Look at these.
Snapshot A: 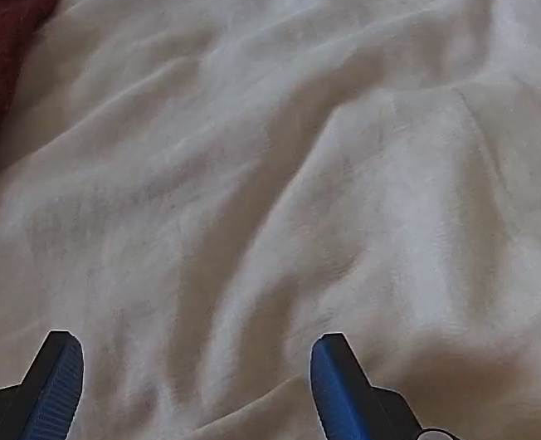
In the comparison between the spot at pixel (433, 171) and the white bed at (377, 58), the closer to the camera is the spot at pixel (433, 171).
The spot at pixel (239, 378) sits 14.3 centimetres from the camera.
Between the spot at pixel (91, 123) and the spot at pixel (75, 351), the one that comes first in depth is the spot at pixel (75, 351).
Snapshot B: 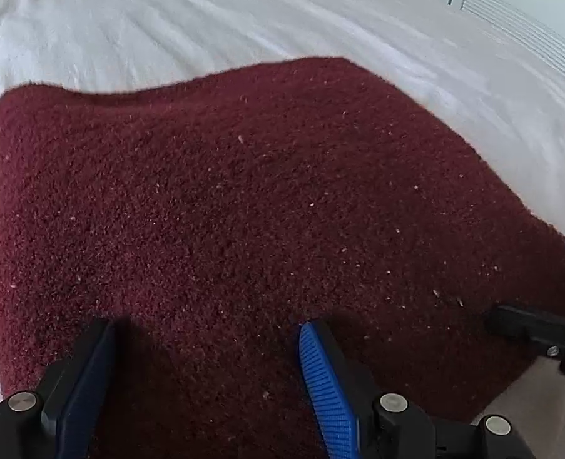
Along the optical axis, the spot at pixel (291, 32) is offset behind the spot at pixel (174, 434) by 31.1 centimetres.
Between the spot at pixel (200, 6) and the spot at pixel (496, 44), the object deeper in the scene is the spot at pixel (496, 44).
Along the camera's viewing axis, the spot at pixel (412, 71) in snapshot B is 38.6 centimetres out.
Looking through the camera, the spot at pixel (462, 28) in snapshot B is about 57.9 centimetres away.
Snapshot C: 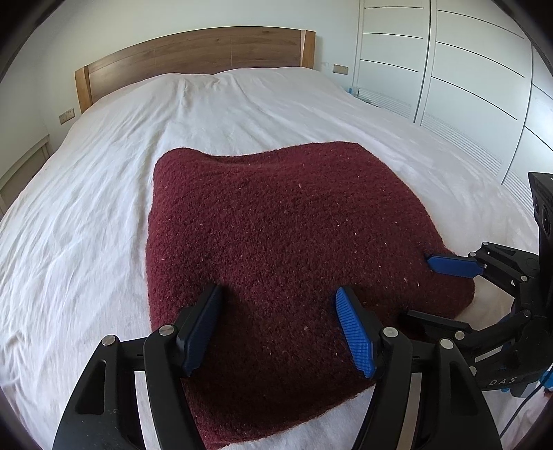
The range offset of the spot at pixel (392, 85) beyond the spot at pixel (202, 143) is 85.7 centimetres.
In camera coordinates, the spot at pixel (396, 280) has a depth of 12.4 centimetres.
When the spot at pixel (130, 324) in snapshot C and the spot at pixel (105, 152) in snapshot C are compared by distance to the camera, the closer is the spot at pixel (130, 324) in snapshot C.
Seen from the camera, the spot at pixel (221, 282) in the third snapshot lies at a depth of 11.3 centimetres.
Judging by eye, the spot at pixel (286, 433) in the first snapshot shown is 13.3 centimetres from the camera.
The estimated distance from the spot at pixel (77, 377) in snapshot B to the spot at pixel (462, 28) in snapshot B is 74.8 centimetres.
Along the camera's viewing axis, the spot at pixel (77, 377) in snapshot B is 7.8 centimetres out.
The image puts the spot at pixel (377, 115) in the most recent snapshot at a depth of 61.9 centimetres.
